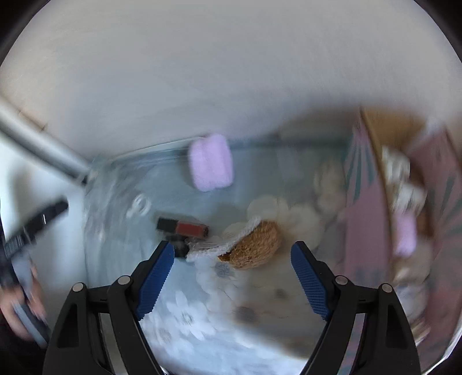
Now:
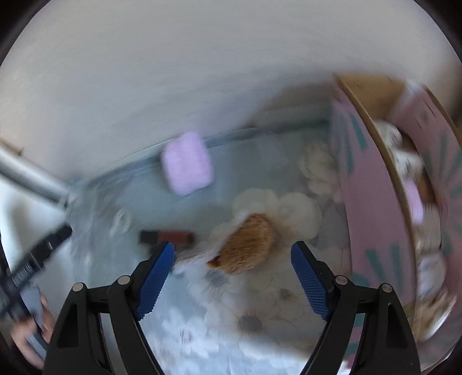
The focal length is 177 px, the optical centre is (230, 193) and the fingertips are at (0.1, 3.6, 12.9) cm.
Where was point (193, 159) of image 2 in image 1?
[218, 160]
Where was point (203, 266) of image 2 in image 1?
[214, 258]
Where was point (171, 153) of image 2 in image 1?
[198, 151]
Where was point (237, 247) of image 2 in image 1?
[246, 247]
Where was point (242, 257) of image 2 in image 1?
[250, 257]
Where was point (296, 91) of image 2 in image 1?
[322, 112]
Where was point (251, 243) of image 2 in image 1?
[259, 246]
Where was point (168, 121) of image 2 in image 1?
[197, 121]
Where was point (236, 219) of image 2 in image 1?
[249, 222]
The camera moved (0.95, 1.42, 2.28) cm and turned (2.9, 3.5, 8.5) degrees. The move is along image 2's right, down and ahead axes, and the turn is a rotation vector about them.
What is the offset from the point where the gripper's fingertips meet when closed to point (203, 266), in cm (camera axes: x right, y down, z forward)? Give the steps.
Match in image 1: (214, 258)
Lens distortion: too large to triangulate
Depth ~ 19.1 cm
Right of the camera ~ -3.1 cm
Down from the camera ~ 8.4 cm
From the fingertips = (right, down, depth) - fingertips = (-3.1, 8.4, 19.1) - (0.1, 3.6, 12.9) = (-3.2, 4.8, 6.2) cm
Between the fingers? no
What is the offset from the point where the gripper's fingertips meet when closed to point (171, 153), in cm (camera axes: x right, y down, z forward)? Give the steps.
Match in image 1: (198, 151)
Lens distortion: too large to triangulate
Depth ~ 21.3 cm
Right of the camera ~ -7.5 cm
Down from the camera ~ -5.2 cm
From the fingertips = (right, down, depth) - fingertips = (-7.5, -5.2, 21.3) - (0.1, 3.6, 12.9) = (-7.6, -8.8, 8.4) cm
Between the fingers? no
